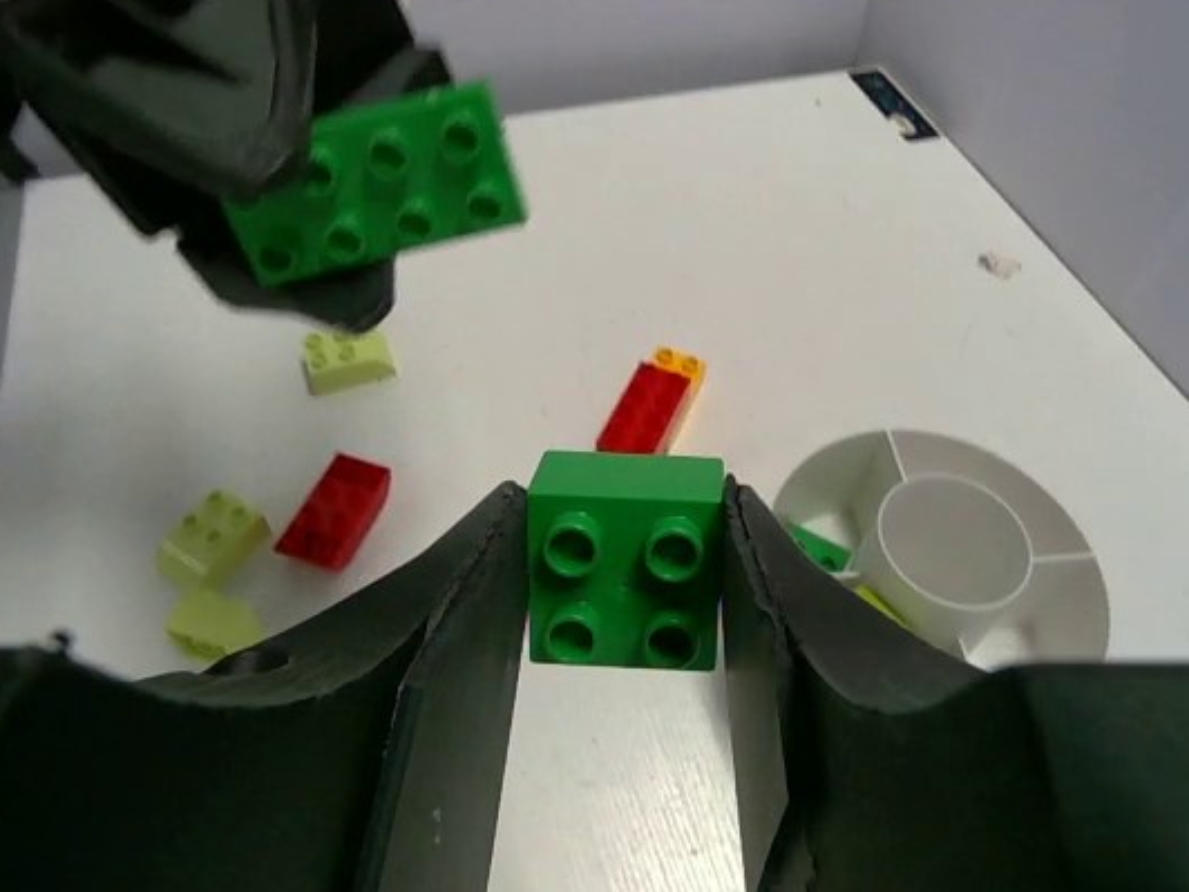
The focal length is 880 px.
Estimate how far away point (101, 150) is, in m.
0.215
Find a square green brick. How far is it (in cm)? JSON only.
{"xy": [624, 560], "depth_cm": 13.8}
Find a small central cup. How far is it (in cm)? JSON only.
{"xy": [955, 530], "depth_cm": 37.8}
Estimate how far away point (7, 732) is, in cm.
3.5
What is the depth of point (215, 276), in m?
0.226
